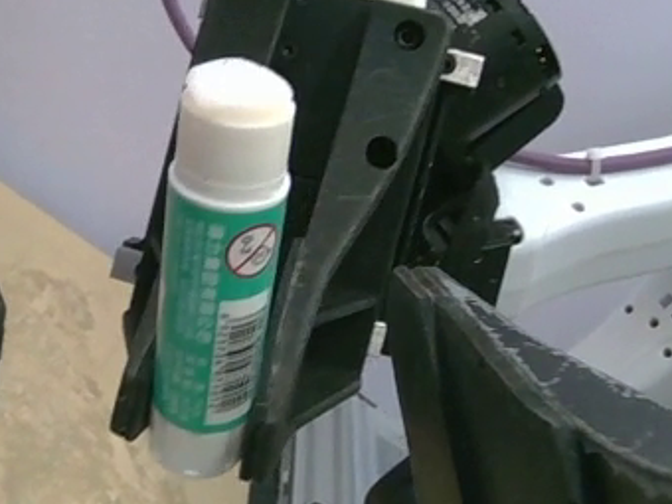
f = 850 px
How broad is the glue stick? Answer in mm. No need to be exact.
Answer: 19
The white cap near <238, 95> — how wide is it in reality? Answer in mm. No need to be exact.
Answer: 18
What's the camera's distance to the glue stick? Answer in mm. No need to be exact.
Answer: 131
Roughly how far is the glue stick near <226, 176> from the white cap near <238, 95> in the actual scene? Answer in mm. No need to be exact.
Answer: 13
